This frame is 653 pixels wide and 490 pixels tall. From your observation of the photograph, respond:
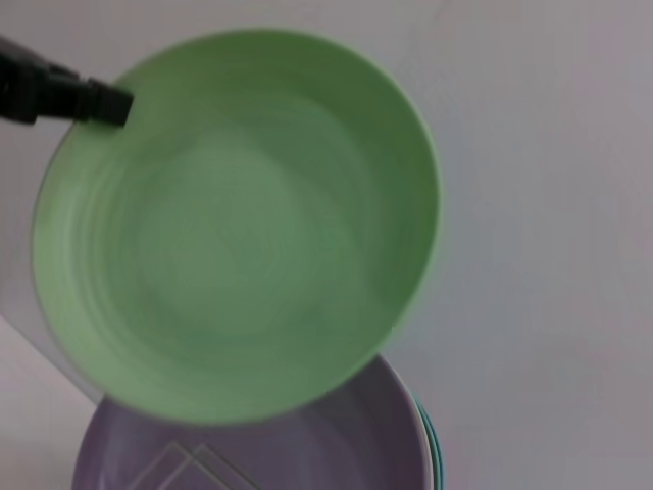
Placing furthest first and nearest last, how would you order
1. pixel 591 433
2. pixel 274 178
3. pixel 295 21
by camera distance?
pixel 295 21, pixel 591 433, pixel 274 178

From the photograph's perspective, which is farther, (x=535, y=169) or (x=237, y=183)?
(x=535, y=169)

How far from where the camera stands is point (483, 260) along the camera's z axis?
58.0cm

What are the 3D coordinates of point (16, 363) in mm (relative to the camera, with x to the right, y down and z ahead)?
(-347, 129, 685)

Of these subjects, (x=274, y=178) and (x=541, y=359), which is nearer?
(x=274, y=178)

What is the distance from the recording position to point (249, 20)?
0.69 m

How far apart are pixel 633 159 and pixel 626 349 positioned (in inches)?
6.87

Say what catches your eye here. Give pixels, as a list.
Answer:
- plate (240,218)

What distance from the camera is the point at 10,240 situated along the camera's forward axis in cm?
70.5

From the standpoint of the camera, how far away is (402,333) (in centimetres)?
58.1

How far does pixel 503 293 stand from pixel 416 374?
108 mm

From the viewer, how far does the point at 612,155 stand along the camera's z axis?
57.9cm

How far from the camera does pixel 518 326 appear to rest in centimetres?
55.6

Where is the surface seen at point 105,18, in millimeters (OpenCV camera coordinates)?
(-264, -264, 724)

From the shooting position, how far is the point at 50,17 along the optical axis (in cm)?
74.0

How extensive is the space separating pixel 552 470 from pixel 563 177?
0.858 feet

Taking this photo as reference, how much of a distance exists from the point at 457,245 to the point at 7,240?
1.641 feet

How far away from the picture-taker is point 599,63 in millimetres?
604
